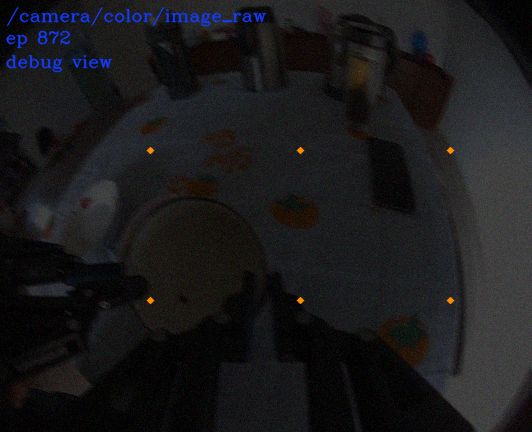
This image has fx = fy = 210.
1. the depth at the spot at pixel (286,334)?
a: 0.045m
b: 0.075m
b: 0.075m
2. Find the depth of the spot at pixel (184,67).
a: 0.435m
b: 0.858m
a: 0.435m
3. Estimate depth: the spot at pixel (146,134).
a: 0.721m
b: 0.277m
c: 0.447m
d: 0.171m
c: 0.447m
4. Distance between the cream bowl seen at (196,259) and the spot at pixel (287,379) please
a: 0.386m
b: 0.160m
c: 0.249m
b: 0.160m
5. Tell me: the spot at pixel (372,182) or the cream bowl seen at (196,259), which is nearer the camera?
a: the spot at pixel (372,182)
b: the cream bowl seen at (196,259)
b: the cream bowl seen at (196,259)
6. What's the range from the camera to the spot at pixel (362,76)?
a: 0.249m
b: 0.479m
a: 0.249m
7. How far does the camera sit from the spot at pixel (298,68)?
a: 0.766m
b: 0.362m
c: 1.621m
c: 1.621m
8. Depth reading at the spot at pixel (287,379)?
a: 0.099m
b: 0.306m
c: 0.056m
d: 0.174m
d: 0.174m
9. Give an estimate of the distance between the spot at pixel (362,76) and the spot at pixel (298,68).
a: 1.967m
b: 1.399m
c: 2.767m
a: 1.967m
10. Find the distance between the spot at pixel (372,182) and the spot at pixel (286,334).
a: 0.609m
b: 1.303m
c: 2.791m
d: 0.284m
d: 0.284m
